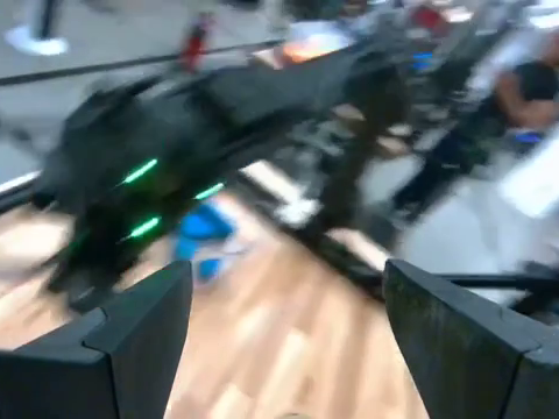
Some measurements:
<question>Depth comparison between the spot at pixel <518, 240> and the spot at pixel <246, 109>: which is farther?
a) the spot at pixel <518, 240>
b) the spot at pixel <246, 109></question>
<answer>a) the spot at pixel <518, 240></answer>
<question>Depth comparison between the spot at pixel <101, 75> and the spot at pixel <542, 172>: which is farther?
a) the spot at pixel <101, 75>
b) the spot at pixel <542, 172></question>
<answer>b) the spot at pixel <542, 172></answer>
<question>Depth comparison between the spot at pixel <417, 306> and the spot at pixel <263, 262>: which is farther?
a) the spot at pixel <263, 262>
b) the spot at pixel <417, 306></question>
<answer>a) the spot at pixel <263, 262></answer>
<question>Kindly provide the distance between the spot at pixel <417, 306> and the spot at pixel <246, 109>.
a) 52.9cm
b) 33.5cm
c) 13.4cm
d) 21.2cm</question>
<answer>d) 21.2cm</answer>
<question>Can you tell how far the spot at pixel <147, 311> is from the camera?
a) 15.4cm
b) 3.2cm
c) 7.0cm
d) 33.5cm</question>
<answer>c) 7.0cm</answer>
